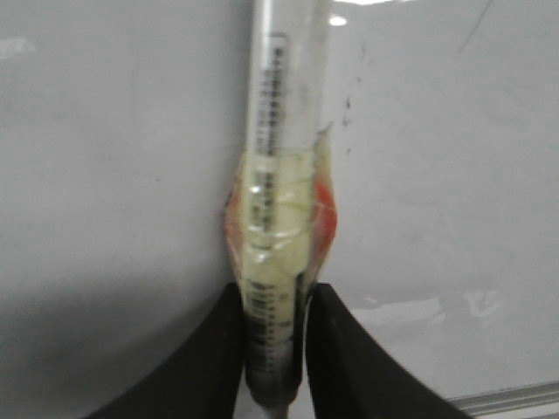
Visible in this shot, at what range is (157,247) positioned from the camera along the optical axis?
0.384 ft

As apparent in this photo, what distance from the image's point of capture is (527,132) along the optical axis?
11.6 cm

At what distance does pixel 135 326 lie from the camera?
124mm

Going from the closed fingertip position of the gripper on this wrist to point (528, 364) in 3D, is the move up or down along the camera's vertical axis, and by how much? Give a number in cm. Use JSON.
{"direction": "down", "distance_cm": 2.6}

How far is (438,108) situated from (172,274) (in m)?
0.084

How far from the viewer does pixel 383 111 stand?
11.0cm

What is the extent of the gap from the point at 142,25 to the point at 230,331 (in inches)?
2.82

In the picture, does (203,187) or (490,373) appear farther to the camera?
(490,373)

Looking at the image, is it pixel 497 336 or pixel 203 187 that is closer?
pixel 203 187

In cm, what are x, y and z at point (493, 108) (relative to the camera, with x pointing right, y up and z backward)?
(5.6, 2.2, -11.3)

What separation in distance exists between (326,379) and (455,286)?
0.178ft

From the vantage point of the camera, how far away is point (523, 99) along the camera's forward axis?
11.3 centimetres

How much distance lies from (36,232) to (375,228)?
90 millimetres

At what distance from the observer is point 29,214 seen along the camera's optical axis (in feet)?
0.362

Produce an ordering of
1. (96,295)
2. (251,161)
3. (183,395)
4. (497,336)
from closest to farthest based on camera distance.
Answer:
(183,395) → (251,161) → (96,295) → (497,336)

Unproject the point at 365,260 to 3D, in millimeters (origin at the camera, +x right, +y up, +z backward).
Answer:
(25, -20, -126)

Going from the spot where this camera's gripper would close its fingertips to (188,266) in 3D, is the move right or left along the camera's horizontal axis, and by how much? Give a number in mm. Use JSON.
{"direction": "left", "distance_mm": 25}

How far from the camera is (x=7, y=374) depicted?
125 millimetres

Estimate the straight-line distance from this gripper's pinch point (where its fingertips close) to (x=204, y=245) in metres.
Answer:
0.027

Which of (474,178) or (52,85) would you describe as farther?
(474,178)

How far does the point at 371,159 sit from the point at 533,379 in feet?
0.344

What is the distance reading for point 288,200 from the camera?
0.315ft

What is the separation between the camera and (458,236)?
0.126 metres

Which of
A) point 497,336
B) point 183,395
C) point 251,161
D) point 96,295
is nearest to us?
point 183,395

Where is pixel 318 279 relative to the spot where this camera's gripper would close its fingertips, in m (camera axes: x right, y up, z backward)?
(0.011, 0.008, -0.007)

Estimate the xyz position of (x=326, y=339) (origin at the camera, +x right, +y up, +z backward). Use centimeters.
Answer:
(1.1, -3.5, -10.3)
